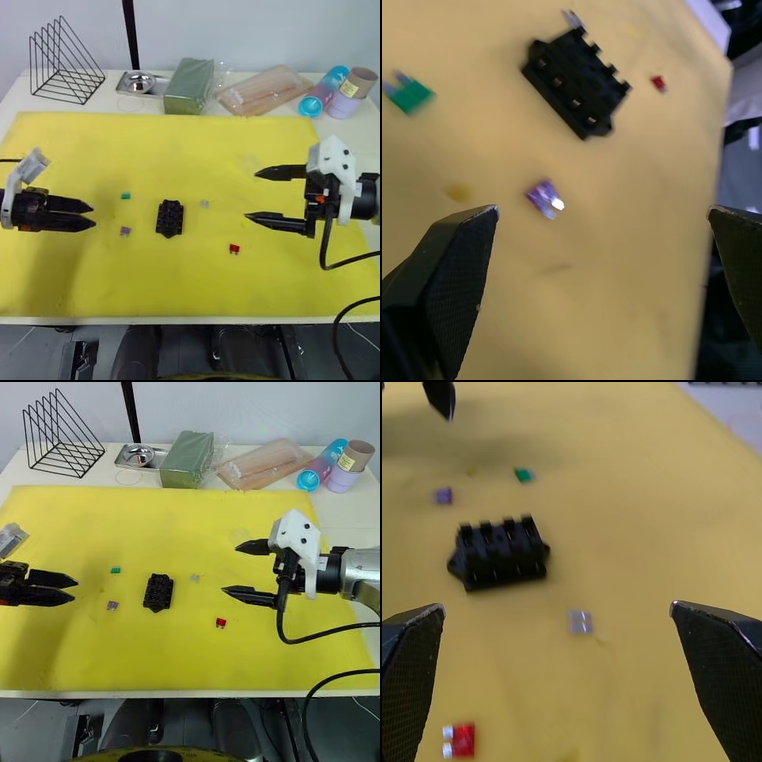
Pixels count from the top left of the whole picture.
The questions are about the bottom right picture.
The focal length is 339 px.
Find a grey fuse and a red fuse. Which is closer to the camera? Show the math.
Grey fuse: pixel (579, 621), depth: about 23.3 cm
Red fuse: pixel (459, 739), depth: about 18.9 cm
Compare the depths: 18.9 < 23.3
Answer: red fuse
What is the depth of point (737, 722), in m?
0.072
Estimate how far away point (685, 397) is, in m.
0.439
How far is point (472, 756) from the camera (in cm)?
18.6
